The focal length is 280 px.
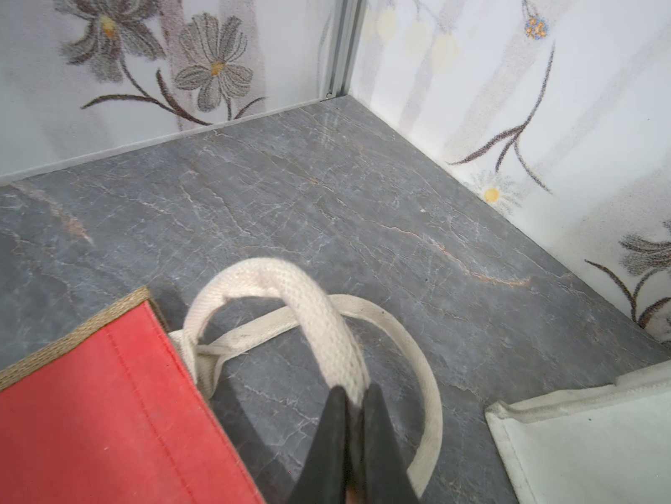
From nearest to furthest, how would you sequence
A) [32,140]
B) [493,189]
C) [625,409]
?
[625,409] < [32,140] < [493,189]

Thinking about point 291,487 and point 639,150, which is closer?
point 291,487

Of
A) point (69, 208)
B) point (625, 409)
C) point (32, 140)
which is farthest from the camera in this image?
point (32, 140)

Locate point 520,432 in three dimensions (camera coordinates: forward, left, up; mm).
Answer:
(206, -138, -124)

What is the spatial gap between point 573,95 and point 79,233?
48.2 cm

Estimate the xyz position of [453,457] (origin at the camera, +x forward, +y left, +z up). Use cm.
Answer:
(19.7, -8.3, -13.4)

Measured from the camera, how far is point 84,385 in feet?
0.544

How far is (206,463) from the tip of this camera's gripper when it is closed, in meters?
0.108

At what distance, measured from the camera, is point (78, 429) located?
0.510 feet

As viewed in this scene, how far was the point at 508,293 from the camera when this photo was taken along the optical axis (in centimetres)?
29.4

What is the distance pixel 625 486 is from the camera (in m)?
0.153

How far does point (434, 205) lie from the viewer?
1.165 ft

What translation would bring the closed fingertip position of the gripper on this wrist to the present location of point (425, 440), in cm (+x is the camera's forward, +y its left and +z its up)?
(9.6, -5.6, -7.0)

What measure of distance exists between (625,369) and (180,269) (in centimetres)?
42.3

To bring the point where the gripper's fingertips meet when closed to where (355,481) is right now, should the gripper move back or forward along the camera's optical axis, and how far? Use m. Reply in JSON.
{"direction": "back", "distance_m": 0.025}

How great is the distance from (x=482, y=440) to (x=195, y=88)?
0.463 m

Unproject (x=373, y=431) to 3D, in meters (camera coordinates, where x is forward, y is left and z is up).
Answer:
(0.074, -0.010, -0.043)

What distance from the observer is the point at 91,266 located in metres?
0.224

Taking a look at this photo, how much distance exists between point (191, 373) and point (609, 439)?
24.3cm

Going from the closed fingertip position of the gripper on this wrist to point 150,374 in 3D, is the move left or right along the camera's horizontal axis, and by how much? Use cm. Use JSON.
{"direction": "left", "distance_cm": 11.3}

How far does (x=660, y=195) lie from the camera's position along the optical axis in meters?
0.268

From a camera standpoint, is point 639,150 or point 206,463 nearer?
point 206,463

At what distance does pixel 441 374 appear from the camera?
22.9cm

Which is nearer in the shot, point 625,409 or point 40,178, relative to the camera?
point 625,409

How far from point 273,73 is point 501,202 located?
0.373m

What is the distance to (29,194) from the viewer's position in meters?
0.249

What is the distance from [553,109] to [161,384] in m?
0.432
